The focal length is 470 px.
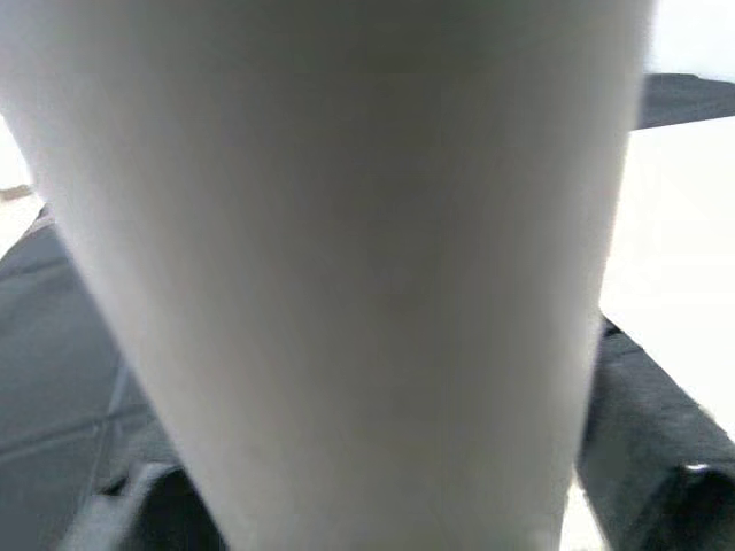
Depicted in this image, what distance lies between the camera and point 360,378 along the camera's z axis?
0.05m

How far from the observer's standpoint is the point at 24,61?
1.58 inches

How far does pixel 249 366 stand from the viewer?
5.1cm

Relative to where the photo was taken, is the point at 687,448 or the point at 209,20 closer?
the point at 209,20

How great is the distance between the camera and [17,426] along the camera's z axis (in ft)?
0.75

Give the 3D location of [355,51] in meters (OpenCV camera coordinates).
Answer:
(-0.001, -0.018, 0.036)

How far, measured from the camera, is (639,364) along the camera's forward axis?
0.07 meters

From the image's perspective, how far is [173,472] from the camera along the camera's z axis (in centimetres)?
6.3

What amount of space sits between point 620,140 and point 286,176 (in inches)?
1.31

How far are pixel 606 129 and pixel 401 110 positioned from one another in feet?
0.07

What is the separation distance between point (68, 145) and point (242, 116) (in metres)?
0.02

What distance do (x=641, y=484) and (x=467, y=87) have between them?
0.06 meters

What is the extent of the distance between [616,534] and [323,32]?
74 mm

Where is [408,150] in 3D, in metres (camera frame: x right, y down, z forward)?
(0.003, -0.010, 0.039)

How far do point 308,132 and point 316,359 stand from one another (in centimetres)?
2.3

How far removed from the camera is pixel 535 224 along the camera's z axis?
44mm

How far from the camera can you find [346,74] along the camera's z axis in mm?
37

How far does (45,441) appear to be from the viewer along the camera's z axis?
0.717 ft

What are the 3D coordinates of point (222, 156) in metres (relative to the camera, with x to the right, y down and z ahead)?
(-0.013, -0.010, 0.040)
